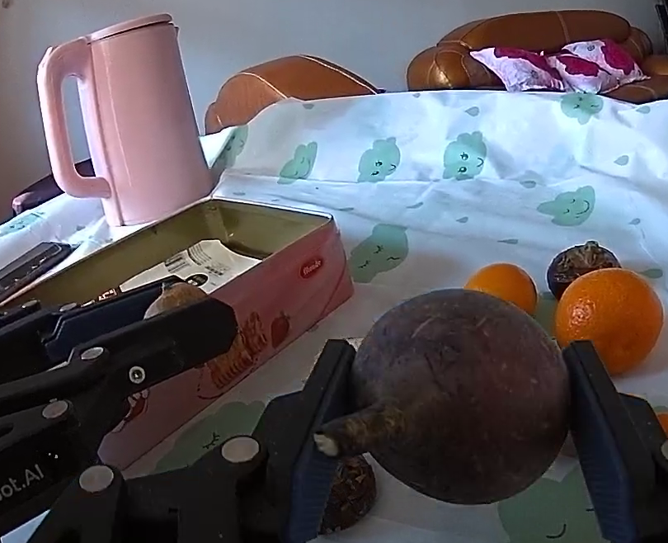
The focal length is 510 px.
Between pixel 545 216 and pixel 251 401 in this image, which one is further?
pixel 545 216

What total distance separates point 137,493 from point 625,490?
0.081 metres

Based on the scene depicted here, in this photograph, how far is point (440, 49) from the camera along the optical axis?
2594mm

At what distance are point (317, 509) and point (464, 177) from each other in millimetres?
399

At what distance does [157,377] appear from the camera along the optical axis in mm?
136

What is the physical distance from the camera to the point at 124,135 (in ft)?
1.633

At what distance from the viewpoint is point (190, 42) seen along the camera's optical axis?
227.9cm

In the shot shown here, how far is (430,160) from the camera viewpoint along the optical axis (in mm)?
478

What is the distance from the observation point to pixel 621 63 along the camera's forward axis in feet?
8.459

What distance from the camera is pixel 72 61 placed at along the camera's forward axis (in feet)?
1.461

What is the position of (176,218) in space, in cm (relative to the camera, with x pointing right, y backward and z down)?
(-12.1, -37.2, -3.7)

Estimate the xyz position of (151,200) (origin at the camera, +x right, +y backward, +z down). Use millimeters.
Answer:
(-203, -526, -72)

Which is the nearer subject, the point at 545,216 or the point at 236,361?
the point at 236,361

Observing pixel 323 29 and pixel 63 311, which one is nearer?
pixel 63 311

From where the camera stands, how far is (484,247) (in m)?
0.319

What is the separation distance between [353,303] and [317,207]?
148 millimetres

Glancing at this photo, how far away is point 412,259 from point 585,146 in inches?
8.24
